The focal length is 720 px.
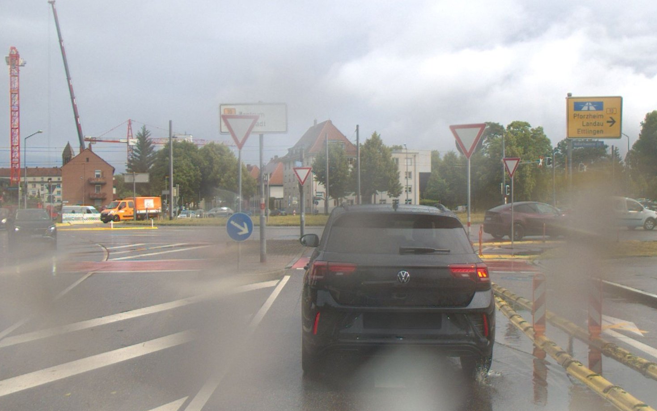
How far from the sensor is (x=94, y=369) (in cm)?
710

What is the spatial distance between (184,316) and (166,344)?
2.21 metres

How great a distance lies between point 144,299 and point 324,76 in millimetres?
9324

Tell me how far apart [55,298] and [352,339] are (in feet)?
28.7

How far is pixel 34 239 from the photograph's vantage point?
32.2m

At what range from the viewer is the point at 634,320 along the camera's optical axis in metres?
10.0

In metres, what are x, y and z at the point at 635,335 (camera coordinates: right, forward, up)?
(3.66, 8.47, -1.48)

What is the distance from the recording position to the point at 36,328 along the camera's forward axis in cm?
970

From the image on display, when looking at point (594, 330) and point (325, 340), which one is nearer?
point (325, 340)

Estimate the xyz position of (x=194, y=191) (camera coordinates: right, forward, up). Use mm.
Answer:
(-2823, 15403, 284)

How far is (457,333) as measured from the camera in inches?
239

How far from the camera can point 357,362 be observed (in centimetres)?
599

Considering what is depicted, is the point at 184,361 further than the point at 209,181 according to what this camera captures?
No

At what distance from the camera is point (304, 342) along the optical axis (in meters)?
6.03

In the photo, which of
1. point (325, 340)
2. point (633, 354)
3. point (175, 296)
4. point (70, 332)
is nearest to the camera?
point (325, 340)

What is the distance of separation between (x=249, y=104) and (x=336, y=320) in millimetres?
14493

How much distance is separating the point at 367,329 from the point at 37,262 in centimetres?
2922

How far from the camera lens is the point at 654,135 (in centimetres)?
1909

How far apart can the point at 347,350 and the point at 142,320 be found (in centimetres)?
489

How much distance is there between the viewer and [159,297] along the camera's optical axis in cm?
1278

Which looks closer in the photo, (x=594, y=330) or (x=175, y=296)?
(x=594, y=330)

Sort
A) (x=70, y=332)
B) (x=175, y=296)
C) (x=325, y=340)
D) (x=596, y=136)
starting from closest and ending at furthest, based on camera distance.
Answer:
(x=325, y=340) → (x=70, y=332) → (x=175, y=296) → (x=596, y=136)

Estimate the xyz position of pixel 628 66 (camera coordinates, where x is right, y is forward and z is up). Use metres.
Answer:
(8.03, 19.08, 3.54)
